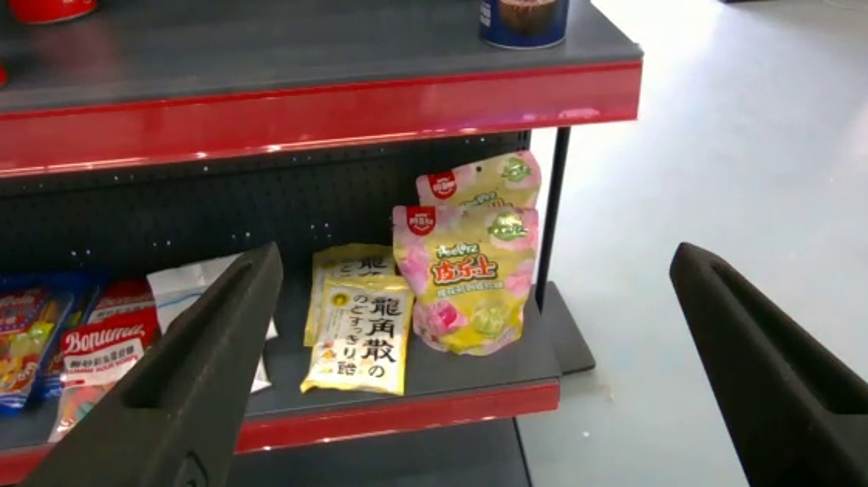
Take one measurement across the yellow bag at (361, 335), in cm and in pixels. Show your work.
Real span: about 12.3 cm
Opposite edges: (319, 331), (408, 340)
Apparent span = sqrt((408 - 319)^2 + (340 - 331)^2) = 89 px
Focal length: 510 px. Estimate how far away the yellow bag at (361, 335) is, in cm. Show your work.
Depth = focal length * real span / apparent span = 510 * 12.3 / 89 = 70.5 cm
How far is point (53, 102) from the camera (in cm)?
33.2
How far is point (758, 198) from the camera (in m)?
1.754
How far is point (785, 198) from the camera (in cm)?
175.4
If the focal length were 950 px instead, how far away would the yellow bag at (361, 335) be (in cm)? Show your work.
Depth = focal length * real span / apparent span = 950 * 12.3 / 89 = 131.3 cm
